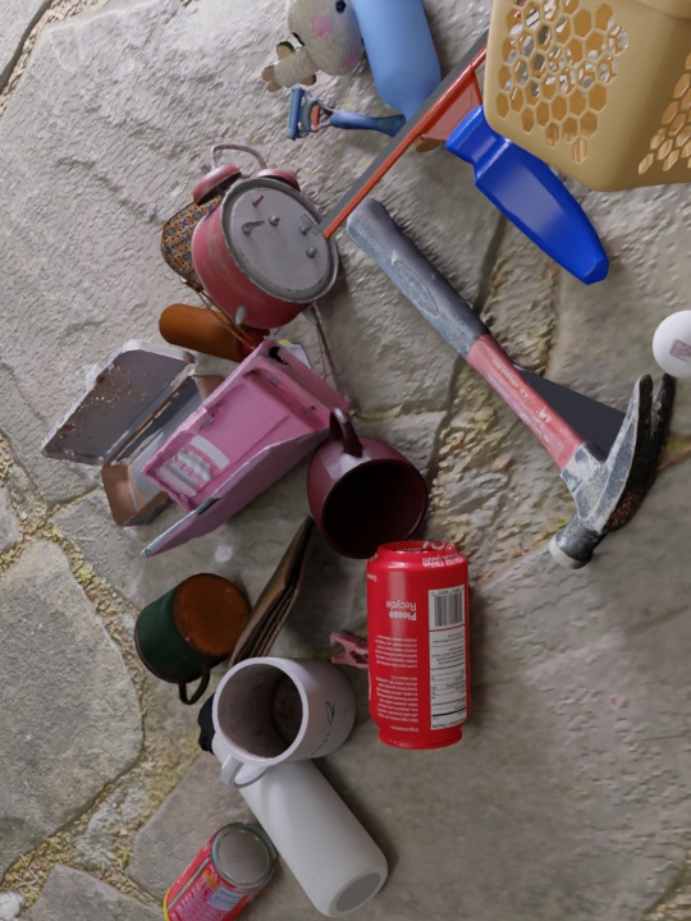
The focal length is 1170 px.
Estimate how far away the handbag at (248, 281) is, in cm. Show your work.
Endpoints: (161, 333), (316, 210)
True size ≈ 16.7 cm
Apparent size = √((316 - 161)² + (333 - 210)²) = 198 px
Depth = focal length × true size / apparent size = 1170 × 16.7 / 198 = 98.7 cm
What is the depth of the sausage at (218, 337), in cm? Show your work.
Endpoints: (160, 315), (257, 345)
True size ≈ 9.2 cm
Apparent size = √((257 - 160)² + (345 - 315)²) = 102 px
Depth = focal length × true size / apparent size = 1170 × 9.2 / 102 = 105.5 cm
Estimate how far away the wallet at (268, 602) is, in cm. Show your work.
Endpoints: (313, 522), (231, 666)
True size ≈ 14.0 cm
Apparent size = √((313 - 231)² + (666 - 522)²) = 166 px
Depth = focal length × true size / apparent size = 1170 × 14.0 / 166 = 98.7 cm
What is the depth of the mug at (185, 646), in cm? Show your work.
Endpoints: (224, 577), (156, 677)
True size ≈ 11.1 cm
Apparent size = √((224 - 156)² + (677 - 577)²) = 121 px
Depth = focal length × true size / apparent size = 1170 × 11.1 / 121 = 107.3 cm
